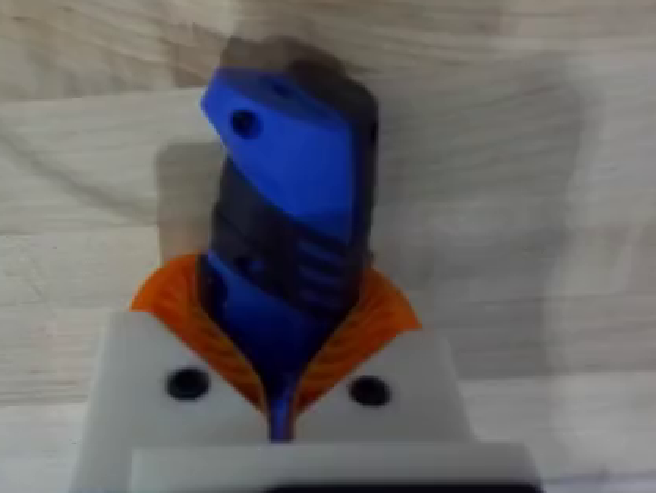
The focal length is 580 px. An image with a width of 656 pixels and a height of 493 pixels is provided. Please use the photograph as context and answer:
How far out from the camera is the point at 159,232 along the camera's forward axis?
0.19 m

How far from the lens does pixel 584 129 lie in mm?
180

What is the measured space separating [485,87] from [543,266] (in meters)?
0.08

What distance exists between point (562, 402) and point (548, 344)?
0.134ft

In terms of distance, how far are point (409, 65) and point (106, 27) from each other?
82mm

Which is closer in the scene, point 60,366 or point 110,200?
point 110,200

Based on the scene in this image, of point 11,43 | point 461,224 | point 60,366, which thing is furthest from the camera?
point 60,366

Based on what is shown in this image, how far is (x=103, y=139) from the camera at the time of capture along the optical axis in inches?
6.47

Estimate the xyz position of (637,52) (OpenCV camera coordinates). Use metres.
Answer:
(0.084, -0.053, 0.167)

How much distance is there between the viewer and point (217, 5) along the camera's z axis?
145mm

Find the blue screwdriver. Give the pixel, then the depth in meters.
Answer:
(290,196), 0.159 meters

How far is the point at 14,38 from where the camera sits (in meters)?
0.14

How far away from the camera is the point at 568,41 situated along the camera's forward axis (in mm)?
162

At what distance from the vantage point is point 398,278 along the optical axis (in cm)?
21.0

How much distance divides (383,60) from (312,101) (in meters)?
0.02

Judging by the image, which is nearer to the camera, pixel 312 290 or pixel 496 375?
pixel 312 290

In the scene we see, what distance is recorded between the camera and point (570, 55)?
165 mm

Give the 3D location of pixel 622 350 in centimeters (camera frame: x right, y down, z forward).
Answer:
(11.7, 4.1, 24.6)
